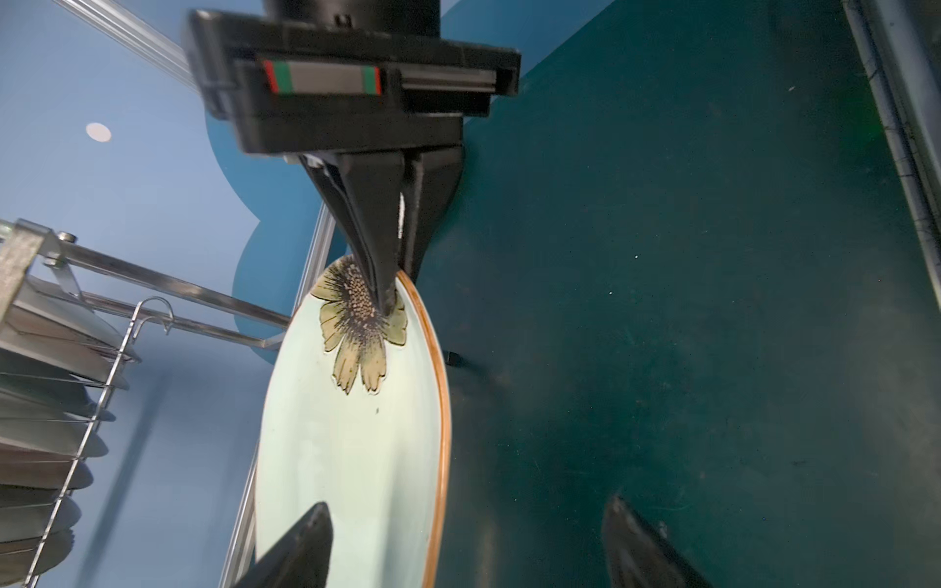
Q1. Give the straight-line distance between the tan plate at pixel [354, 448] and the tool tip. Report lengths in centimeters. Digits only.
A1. 9.3

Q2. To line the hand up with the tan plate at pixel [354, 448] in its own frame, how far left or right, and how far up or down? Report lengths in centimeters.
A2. left: 5.5, then down: 4.1

